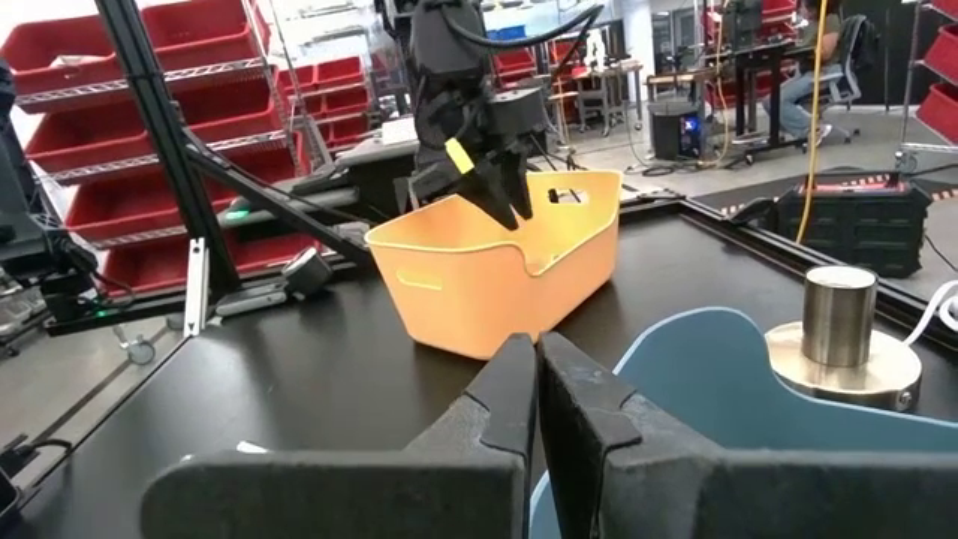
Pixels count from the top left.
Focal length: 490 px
* **distance, fingertips to the yellow bin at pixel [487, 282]:** 0.309 meters
